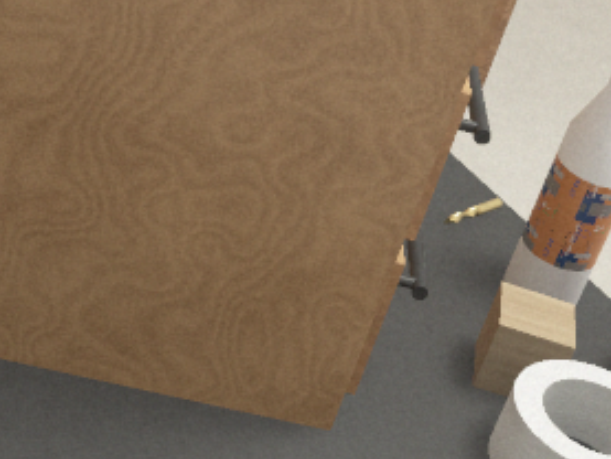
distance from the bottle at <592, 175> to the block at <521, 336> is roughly one hundred forty-five millimetres
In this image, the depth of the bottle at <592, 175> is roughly one thousand one hundred seventy-one millimetres.
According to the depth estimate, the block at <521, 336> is one thousand one hundred millimetres from the camera.
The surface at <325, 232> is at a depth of nine hundred sixty-one millimetres.
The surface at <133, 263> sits nine hundred seventy-three millimetres from the camera.
